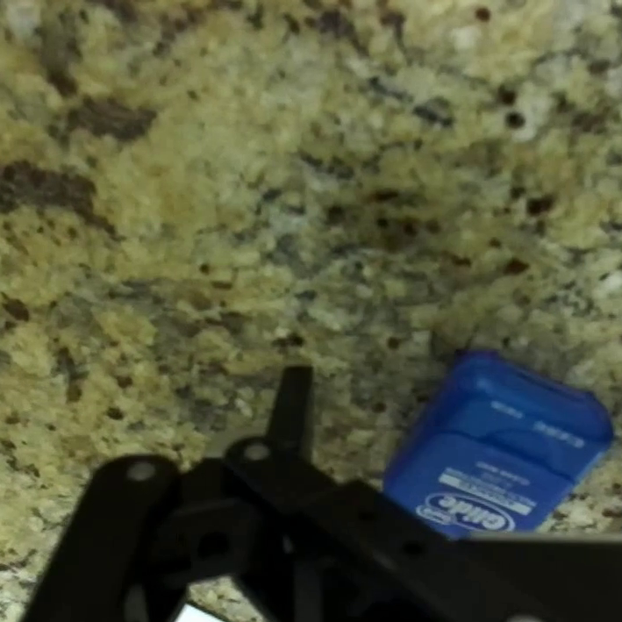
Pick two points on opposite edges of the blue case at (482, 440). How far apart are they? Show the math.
Real size ≈ 4.0 cm
Opposite edges: (427, 403), (566, 497)
Size in the image = √((566 − 427)² + (497 − 403)²) = 168 px
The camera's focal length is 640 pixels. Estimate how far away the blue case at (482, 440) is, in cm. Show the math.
Depth = focal length × real size / size in the image = 640 × 4.0 / 168 = 15.2 cm
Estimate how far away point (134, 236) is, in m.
0.146
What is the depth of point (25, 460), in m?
0.187
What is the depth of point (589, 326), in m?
0.150
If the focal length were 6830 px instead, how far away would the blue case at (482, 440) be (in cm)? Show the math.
Depth = focal length × real size / size in the image = 6830 × 4.0 / 168 = 162.6 cm
